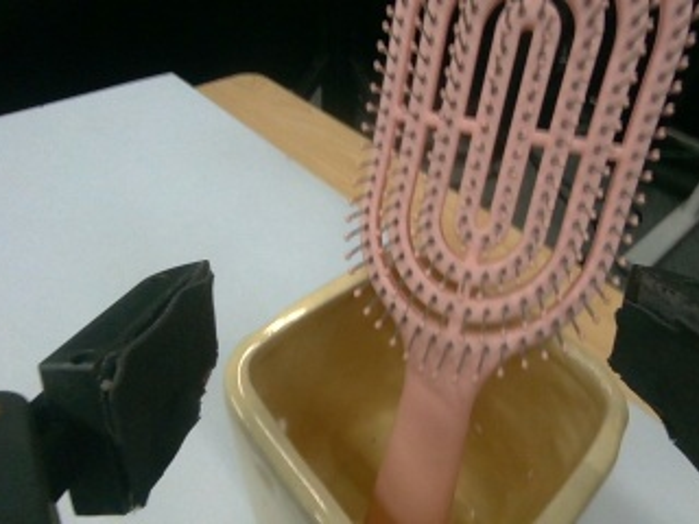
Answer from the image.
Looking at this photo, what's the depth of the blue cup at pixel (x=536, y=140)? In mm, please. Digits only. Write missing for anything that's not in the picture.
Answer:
missing
Any cup in view?
Answer:
yes
